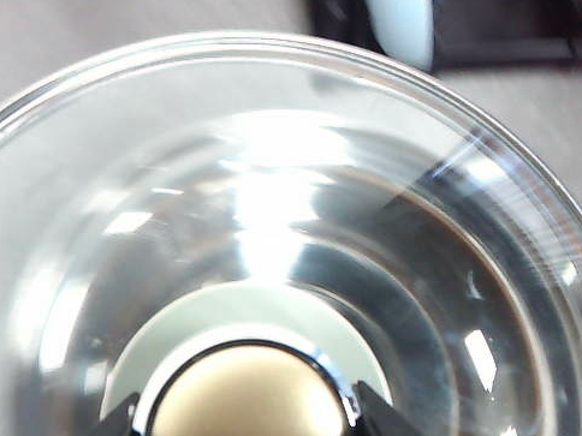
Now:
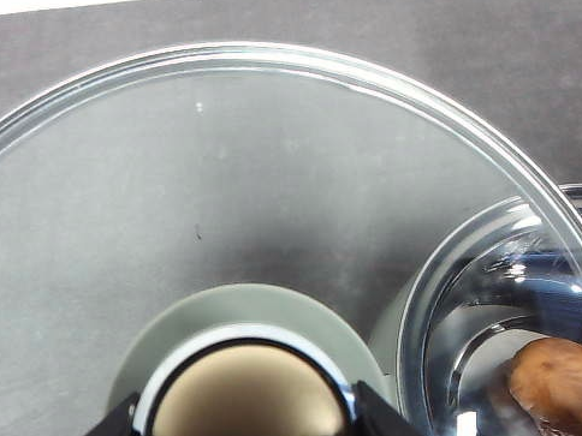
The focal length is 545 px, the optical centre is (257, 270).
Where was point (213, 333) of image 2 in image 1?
moved
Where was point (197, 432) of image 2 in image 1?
moved
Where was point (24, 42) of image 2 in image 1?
out of view
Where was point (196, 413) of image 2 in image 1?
moved
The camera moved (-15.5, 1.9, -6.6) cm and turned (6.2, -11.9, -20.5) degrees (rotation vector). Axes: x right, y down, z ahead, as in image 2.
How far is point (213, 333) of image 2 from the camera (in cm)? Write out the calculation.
In image 1: it moved, so can't triangulate
Estimated depth ≈ 11.0 cm
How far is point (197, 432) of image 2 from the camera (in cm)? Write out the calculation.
In image 1: it moved, so can't triangulate
Estimated depth ≈ 10.4 cm
